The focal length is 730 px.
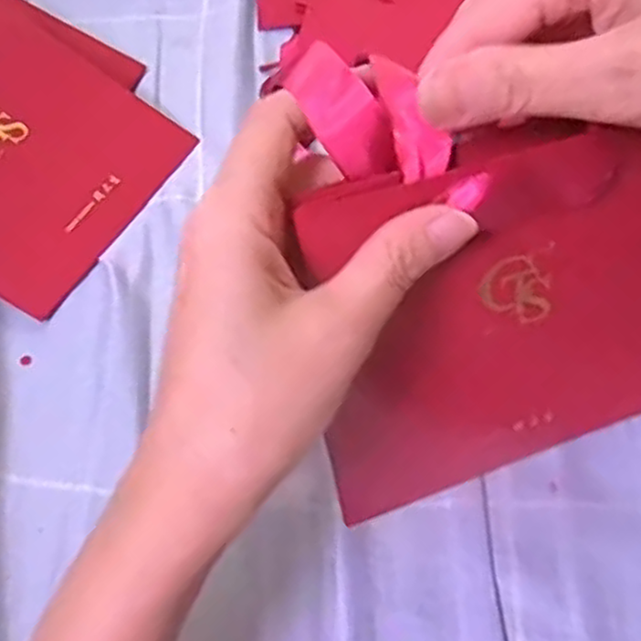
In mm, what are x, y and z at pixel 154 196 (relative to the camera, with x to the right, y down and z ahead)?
(-91, -68, 394)

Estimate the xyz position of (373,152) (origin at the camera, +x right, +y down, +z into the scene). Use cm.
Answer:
(1.5, -5.0, 21.4)

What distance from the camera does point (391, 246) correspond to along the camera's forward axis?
205mm

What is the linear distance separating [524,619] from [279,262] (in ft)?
0.557

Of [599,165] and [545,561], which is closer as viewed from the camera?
[599,165]

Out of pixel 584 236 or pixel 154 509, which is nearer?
pixel 154 509

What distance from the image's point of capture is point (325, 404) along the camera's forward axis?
193 mm

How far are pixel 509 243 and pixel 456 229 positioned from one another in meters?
0.035

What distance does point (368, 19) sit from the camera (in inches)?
16.81

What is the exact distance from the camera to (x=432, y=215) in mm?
210

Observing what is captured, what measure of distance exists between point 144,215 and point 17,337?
91 mm

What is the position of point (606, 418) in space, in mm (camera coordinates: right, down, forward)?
(116, 39, 304)

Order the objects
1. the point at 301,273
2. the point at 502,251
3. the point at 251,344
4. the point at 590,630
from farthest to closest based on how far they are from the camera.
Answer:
the point at 590,630 > the point at 502,251 > the point at 301,273 > the point at 251,344

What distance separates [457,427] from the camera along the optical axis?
0.916 feet

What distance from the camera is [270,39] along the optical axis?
0.454 m

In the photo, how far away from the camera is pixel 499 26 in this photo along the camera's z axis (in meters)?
0.207

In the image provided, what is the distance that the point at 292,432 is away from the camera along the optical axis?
0.625 ft

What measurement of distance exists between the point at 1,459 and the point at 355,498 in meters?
0.156

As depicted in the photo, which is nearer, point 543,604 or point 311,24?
point 543,604

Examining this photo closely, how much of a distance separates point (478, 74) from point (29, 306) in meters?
0.252

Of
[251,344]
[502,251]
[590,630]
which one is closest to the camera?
[251,344]

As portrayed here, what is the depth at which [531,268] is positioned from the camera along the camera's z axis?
0.802 feet

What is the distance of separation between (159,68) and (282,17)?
8.6cm
